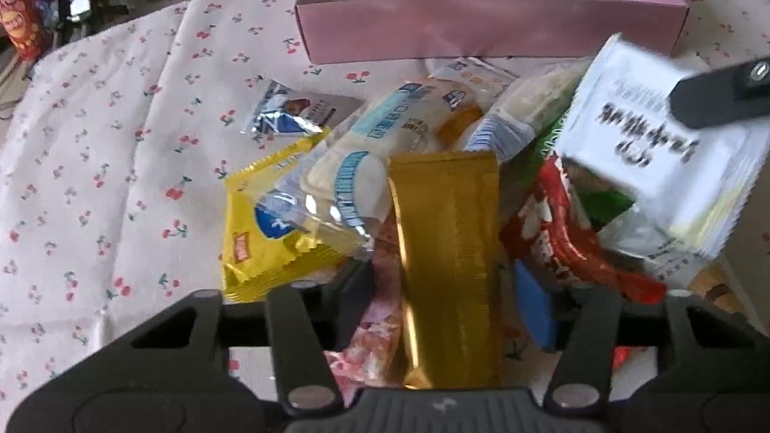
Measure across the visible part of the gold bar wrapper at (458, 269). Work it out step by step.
True span ≈ 2.8 cm
Opposite edges: (403, 271), (496, 269)
Span in pixels = √((496 - 403)² + (271 - 269)²) = 93 px
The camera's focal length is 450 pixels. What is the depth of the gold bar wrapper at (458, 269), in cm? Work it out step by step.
Depth = focal length × true span / span in pixels = 450 × 2.8 / 93 = 13.5 cm
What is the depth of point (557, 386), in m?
0.06
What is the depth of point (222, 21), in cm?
27.9
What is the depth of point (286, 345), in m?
0.07
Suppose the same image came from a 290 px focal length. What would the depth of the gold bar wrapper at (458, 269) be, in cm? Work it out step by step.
Depth = focal length × true span / span in pixels = 290 × 2.8 / 93 = 8.7 cm
